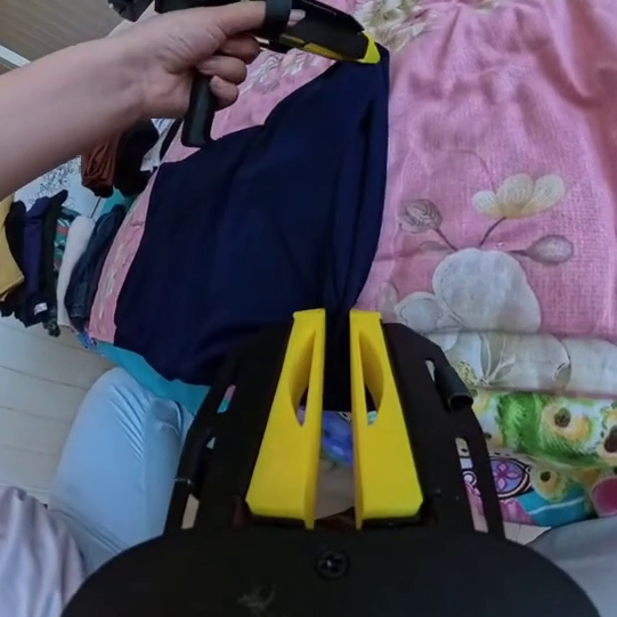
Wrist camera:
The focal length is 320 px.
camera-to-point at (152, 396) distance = 44.8 cm
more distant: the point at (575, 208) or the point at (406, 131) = the point at (406, 131)
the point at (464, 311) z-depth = 11.9 cm
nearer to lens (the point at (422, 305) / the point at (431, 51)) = the point at (422, 305)
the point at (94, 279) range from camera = 66.1 cm
